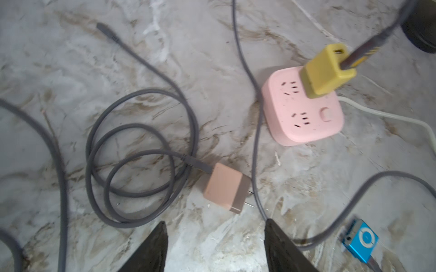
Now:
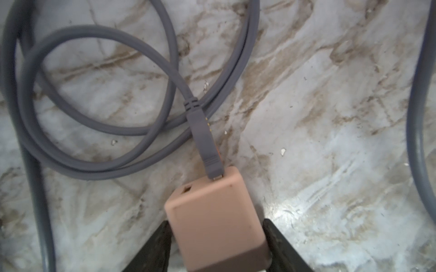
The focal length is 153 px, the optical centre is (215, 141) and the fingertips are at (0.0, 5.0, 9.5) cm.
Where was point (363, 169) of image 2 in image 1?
[248, 213]
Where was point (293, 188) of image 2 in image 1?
[215, 225]
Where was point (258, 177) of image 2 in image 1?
[196, 220]
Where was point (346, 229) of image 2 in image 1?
[243, 248]
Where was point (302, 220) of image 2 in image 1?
[220, 244]
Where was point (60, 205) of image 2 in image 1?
[75, 246]
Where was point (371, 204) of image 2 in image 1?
[254, 232]
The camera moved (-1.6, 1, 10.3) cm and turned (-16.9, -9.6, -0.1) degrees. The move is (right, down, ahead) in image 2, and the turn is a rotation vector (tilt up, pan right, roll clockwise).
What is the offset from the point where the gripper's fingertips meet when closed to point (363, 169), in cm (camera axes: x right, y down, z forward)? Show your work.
Same point in image 1: (248, 213)
Lens distortion: small
Without the rotation = (248, 213) rotated by (16.9, 9.6, 0.1) degrees = (272, 165)
Parallax in x = 272 - 363 = -91 px
Pixels from centre = 272 - 215 = 57 px
Depth = (focal length · move right - pixels from centre · move ahead) / parallax = (153 · (-1.6) - 57 · 10.3) / (-91) = (-244.8 - 587.1) / (-91) = -831.9 / (-91) = 9.1 cm
Right of the camera ≈ 8.9 cm
Down from the camera ≈ 1.5 cm
Offset = (right, down, depth) - fingertips = (8.9, 1.5, 9.1) - (0.0, 5.0, 9.5) = (8.9, -3.5, -0.4) cm
Between the fingers? no
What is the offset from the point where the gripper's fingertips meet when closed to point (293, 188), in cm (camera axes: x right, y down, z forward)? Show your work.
Same point in image 1: (215, 225)
Lens distortion: small
Without the rotation = (215, 225) rotated by (16.9, 9.6, 0.1) degrees = (240, 174)
Parallax in x = 240 - 293 = -53 px
Pixels from centre = 240 - 215 = 25 px
Depth = (focal length · move right - pixels from centre · move ahead) / parallax = (153 · (-1.6) - 25 · 10.3) / (-53) = (-244.8 - 257.5) / (-53) = -502.3 / (-53) = 9.5 cm
Right of the camera = (x - centre x) · depth / focal length = (293 - 215) · 9.5 / 153 = 4.8 cm
Down from the camera = (y - centre y) · depth / focal length = (188 - 141) · 9.5 / 153 = 2.9 cm
Offset = (right, down, depth) - fingertips = (4.8, 2.9, 9.5) - (0.0, 5.0, 9.5) = (4.8, -2.1, 0.0) cm
Between the fingers? no
